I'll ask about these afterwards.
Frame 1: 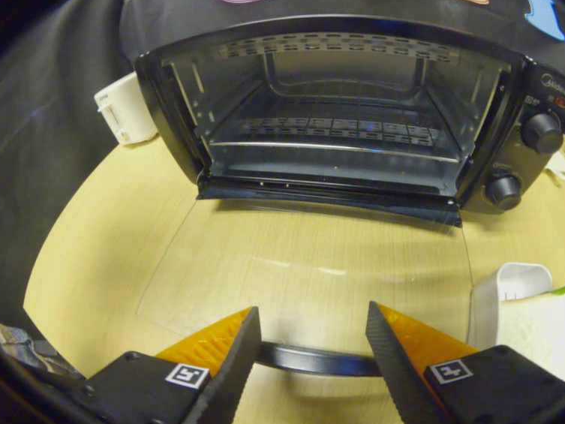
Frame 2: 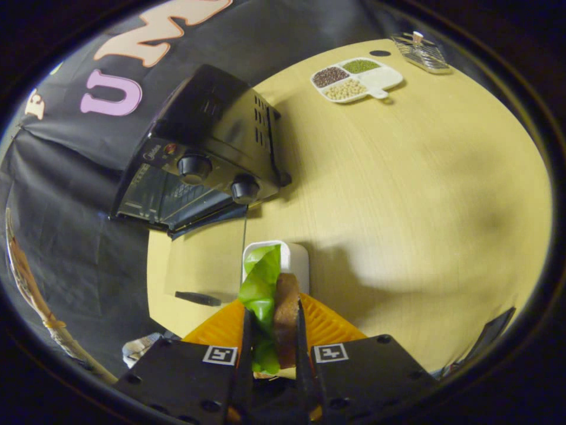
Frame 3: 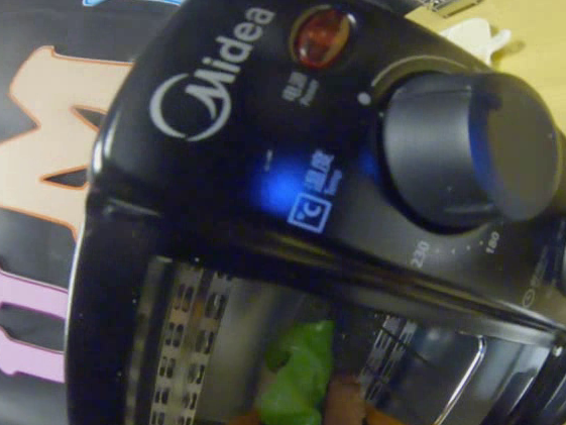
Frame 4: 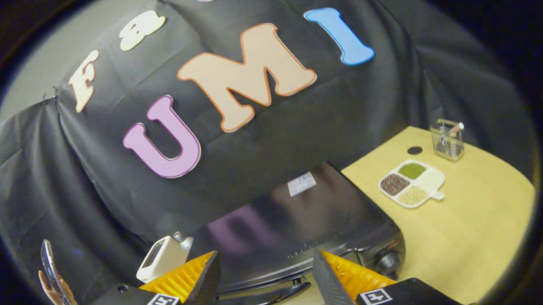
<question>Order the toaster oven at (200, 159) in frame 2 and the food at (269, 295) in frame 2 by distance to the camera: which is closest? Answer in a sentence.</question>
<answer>When the toaster oven at (200, 159) in frame 2 and the food at (269, 295) in frame 2 are compared by distance to the camera, the closer is the food.</answer>
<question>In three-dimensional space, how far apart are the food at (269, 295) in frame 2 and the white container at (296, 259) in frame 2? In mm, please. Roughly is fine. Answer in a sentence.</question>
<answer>Going straight from the food at (269, 295) in frame 2 to the white container at (296, 259) in frame 2 covers 95 millimeters.</answer>
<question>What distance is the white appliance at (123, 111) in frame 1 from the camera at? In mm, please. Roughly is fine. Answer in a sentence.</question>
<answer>Relative to the camera, the white appliance at (123, 111) in frame 1 sits at a depth of 367 millimeters.</answer>
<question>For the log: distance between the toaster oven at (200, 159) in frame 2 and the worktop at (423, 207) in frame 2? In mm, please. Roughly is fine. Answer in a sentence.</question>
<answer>A string stretched from the toaster oven at (200, 159) in frame 2 to the worktop at (423, 207) in frame 2 would measure 242 millimeters.</answer>
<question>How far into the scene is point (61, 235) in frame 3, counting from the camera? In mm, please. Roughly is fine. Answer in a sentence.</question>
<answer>The depth at point (61, 235) in frame 3 is 473 millimeters.</answer>
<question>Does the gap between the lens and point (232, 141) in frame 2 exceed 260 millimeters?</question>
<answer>No</answer>
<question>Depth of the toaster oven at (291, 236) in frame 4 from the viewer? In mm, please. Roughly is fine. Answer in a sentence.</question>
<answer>The distance from the camera to the toaster oven at (291, 236) in frame 4 comes out to 208 millimeters.</answer>
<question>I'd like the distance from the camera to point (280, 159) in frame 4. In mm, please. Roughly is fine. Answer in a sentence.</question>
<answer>Relative to the camera, point (280, 159) in frame 4 sits at a depth of 630 millimeters.</answer>
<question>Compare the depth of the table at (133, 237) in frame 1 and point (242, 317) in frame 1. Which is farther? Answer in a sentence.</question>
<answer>As for the table at (133, 237) in frame 1 and point (242, 317) in frame 1, the farther away is the table at (133, 237) in frame 1.</answer>
